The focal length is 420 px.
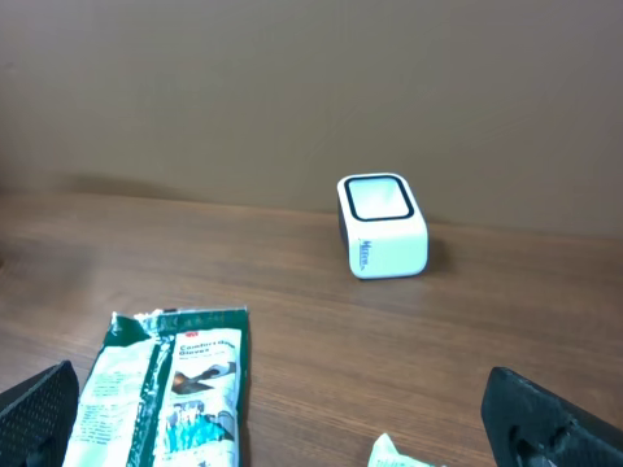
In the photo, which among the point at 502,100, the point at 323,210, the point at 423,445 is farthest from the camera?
the point at 323,210

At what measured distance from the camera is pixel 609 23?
469mm

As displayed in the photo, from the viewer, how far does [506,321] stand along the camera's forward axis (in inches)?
16.23

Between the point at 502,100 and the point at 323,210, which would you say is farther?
the point at 323,210

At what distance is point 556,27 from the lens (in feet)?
1.585

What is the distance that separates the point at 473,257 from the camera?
1.727ft

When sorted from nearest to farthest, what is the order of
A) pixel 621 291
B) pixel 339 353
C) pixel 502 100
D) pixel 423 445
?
1. pixel 423 445
2. pixel 339 353
3. pixel 621 291
4. pixel 502 100

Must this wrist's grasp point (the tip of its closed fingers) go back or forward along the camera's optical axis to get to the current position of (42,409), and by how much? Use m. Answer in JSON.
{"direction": "back", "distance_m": 0.017}

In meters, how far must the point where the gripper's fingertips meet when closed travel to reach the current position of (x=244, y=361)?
0.283

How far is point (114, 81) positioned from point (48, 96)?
170mm

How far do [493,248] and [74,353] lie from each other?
49.1 cm

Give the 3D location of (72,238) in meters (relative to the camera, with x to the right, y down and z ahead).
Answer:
(-0.370, 0.007, 0.622)

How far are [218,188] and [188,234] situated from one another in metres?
0.134

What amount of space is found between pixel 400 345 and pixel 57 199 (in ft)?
2.388

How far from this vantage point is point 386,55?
547 mm

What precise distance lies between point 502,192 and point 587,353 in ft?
0.861

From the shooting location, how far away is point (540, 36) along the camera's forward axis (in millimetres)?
491

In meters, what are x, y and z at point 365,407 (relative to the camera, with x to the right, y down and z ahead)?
(0.040, 0.132, 0.322)

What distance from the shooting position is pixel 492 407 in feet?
0.309

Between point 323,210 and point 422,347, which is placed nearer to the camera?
point 422,347

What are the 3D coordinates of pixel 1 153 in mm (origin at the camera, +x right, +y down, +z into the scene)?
(-673, -174, 861)

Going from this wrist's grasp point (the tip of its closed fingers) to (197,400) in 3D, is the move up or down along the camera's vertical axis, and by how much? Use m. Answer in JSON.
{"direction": "down", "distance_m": 0.089}

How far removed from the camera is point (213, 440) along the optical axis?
27.3 centimetres

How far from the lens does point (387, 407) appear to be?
0.321m

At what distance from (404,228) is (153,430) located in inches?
12.46

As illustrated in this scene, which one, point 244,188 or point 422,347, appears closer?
point 422,347

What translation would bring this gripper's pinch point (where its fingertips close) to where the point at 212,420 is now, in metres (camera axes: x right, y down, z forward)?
(-0.062, 0.095, 0.192)
